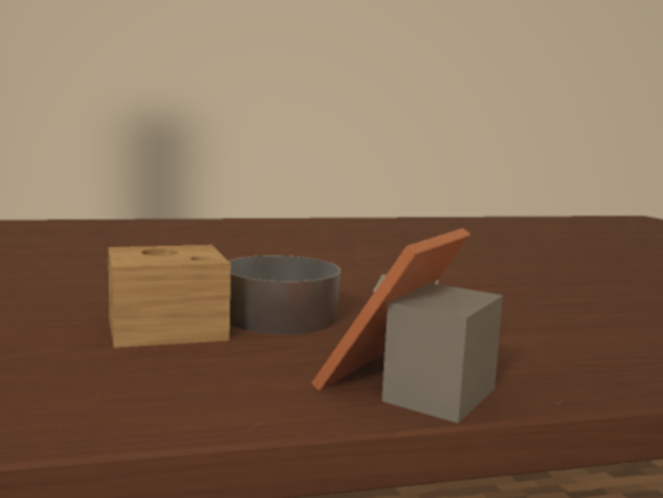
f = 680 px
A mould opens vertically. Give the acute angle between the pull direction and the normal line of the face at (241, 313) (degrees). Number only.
86
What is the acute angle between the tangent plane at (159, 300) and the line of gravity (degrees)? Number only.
0
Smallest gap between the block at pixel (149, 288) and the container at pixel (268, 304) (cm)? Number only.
0.5
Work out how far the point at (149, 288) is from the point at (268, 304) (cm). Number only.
8.5
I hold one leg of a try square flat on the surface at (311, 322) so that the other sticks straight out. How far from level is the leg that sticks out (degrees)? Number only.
5
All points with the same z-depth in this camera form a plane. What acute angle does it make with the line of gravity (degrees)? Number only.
11
